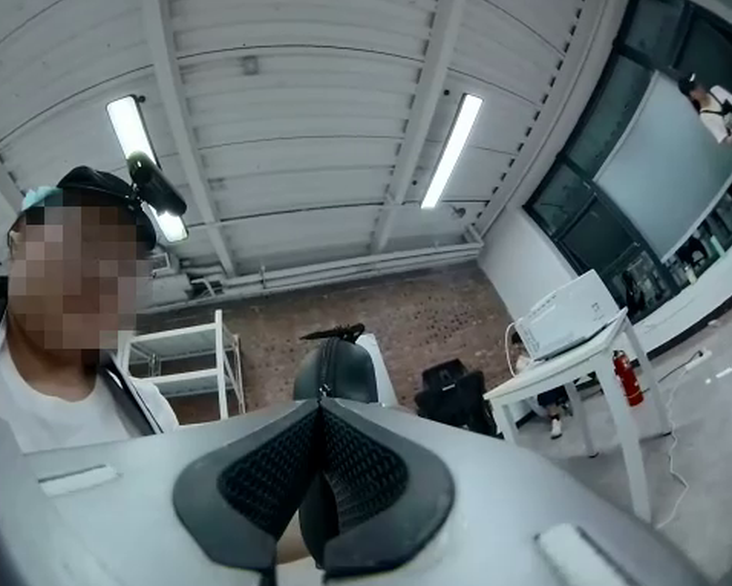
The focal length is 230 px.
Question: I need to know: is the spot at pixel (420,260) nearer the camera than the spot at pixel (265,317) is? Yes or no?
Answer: No

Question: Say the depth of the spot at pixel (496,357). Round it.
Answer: Approximately 2.9 metres.

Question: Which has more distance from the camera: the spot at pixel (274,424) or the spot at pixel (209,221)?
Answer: It's the spot at pixel (209,221).

